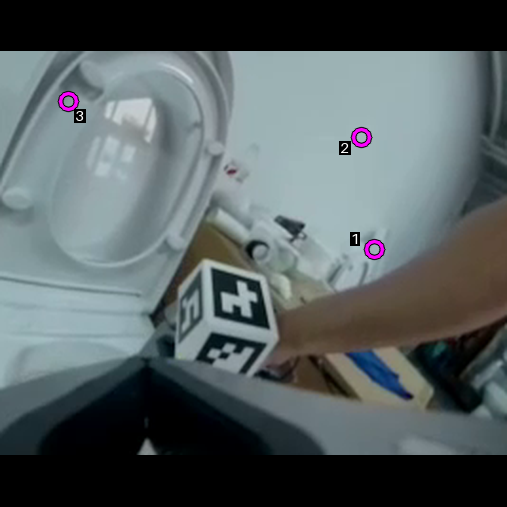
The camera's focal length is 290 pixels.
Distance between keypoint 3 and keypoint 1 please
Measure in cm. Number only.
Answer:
201.9
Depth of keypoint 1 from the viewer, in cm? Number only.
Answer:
200.1
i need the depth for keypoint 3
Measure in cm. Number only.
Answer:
26.9
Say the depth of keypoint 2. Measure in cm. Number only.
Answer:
136.0
